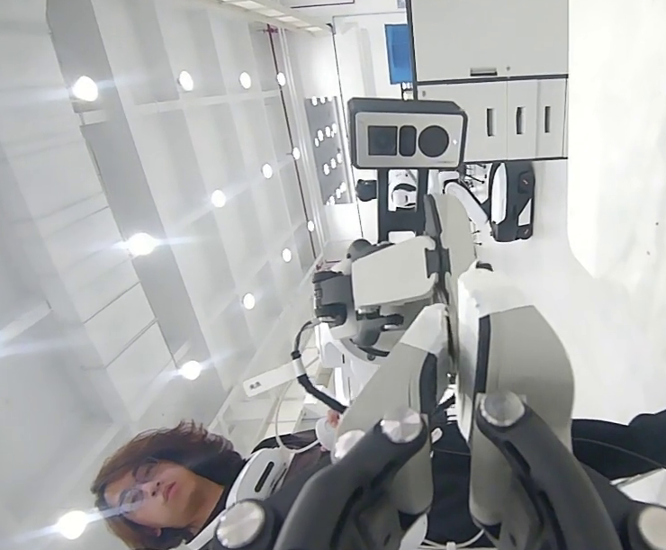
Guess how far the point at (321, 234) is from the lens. Somewhere near 629.0 centimeters.
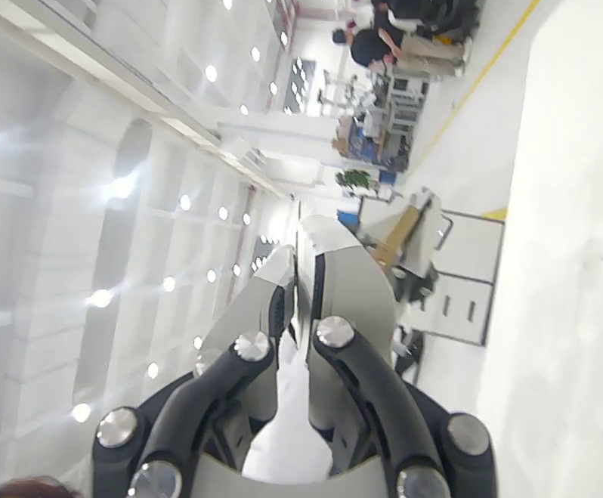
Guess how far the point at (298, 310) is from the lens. Somewhere near 12.2 centimeters.
